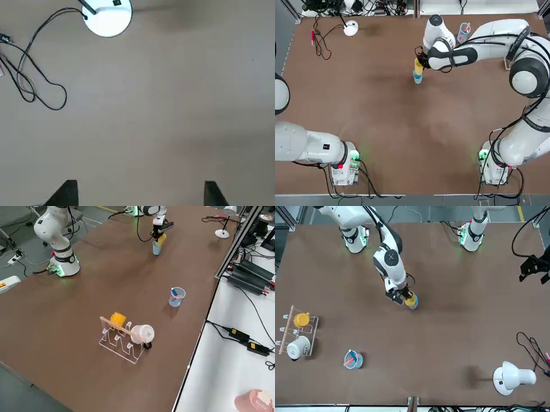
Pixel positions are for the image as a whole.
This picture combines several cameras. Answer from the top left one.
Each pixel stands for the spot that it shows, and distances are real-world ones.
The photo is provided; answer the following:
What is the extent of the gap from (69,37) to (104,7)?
13.4 centimetres

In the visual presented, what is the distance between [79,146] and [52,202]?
570 mm

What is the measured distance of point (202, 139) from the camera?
623 millimetres

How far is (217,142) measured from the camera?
619 mm

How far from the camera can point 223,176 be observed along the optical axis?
620 mm

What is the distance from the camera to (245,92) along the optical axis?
1.991 feet

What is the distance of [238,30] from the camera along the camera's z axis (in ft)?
1.981

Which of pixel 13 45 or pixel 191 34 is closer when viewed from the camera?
pixel 191 34

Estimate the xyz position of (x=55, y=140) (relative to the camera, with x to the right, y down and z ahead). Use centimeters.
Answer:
(-24.4, 11.4, 66.8)

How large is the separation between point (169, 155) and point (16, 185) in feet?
1.593

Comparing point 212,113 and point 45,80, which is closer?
point 212,113

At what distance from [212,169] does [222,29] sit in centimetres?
41.1

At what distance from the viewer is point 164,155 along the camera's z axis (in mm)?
636

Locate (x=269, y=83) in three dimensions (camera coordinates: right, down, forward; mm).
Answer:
(380, -57, 599)

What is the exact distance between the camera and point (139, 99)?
0.639 meters

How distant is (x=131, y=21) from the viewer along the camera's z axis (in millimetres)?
634
